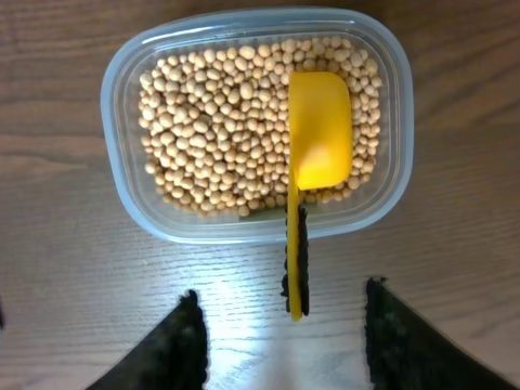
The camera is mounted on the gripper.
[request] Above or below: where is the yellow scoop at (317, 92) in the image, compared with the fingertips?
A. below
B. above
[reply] B
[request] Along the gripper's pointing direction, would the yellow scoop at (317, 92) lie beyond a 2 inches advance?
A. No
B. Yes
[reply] B
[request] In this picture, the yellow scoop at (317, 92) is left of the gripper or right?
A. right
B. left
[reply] A
